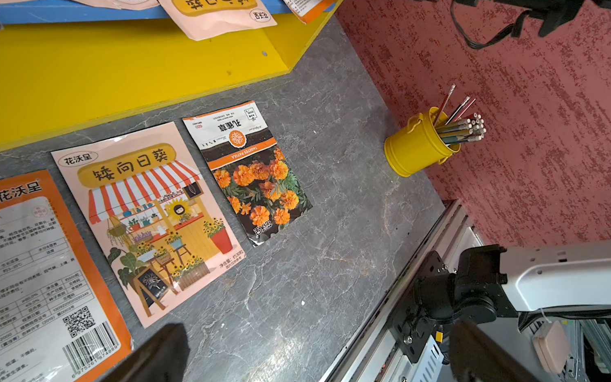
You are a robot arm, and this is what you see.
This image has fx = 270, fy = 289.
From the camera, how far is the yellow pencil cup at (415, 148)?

Roughly 52 cm from the viewpoint.

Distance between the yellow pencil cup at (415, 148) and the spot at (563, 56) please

Roughly 30 cm.

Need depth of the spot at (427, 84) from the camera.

About 64 cm.

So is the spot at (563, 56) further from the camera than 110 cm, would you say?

no

